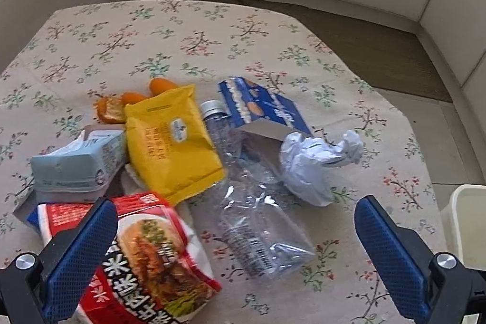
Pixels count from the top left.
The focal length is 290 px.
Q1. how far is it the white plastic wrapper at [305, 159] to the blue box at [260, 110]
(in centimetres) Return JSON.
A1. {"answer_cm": 6.3}

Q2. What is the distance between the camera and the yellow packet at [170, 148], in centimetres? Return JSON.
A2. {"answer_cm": 24.8}

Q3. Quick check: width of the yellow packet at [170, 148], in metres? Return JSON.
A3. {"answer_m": 0.071}

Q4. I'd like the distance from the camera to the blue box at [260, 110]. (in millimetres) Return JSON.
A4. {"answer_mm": 264}

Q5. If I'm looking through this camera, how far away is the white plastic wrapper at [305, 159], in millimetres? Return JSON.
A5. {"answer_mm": 228}

